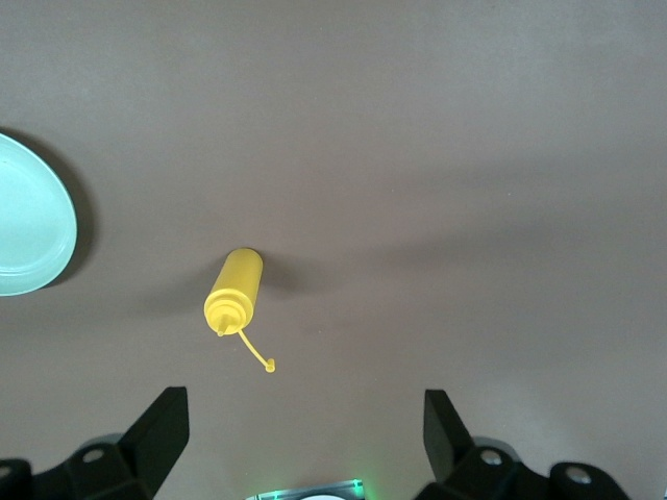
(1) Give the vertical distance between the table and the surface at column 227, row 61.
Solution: Approximately 0 millimetres
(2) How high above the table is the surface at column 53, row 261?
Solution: Approximately 16 millimetres
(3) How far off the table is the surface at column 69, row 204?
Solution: Approximately 16 millimetres
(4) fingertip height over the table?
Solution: Approximately 363 millimetres
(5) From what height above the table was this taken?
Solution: Approximately 499 millimetres
